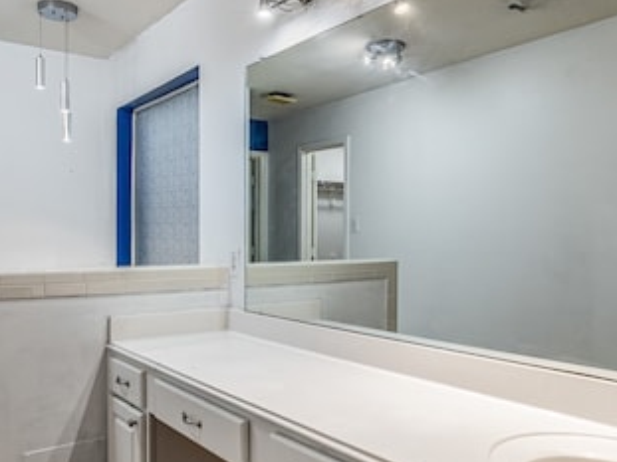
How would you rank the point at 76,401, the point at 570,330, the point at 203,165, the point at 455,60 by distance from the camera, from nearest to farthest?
the point at 570,330
the point at 455,60
the point at 76,401
the point at 203,165

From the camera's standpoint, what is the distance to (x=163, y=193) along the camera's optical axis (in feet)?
11.9

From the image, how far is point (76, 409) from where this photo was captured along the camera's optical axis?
229 centimetres

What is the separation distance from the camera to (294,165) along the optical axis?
2.38 meters

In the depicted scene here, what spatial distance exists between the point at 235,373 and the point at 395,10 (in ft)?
4.05

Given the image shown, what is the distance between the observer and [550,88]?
155 cm

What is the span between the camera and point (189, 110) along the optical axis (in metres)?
3.32

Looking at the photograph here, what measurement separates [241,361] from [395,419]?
30.2 inches

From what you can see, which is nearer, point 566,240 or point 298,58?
point 566,240

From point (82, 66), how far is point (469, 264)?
10.3 ft

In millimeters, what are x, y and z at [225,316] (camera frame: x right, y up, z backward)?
(-369, -379, -2657)

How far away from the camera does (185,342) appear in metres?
2.36

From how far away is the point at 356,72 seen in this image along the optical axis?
210 centimetres

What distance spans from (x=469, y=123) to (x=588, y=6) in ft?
1.38

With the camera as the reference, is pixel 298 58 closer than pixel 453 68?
No

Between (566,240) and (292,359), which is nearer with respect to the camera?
(566,240)

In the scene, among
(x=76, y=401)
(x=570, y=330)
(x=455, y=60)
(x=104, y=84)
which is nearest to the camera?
(x=570, y=330)

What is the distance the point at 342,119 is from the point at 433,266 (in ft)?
2.15

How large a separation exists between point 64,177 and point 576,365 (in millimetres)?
3354

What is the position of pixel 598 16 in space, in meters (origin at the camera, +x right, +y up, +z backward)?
(0.68, 0.50, -1.45)

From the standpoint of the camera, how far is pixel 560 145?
1.52m

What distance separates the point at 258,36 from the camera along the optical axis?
255 centimetres

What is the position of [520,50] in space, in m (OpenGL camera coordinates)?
(0.56, 0.47, -1.61)
